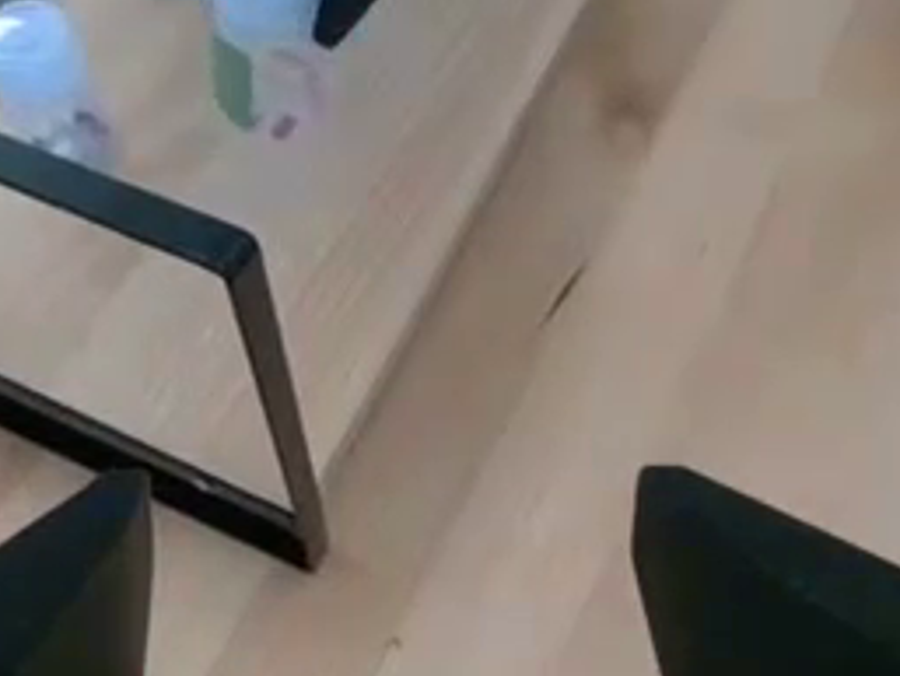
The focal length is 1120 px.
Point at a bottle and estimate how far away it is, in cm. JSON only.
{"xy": [26, 40], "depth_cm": 36.2}
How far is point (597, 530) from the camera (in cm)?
36.5
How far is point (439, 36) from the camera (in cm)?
42.4
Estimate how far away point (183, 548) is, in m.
0.380
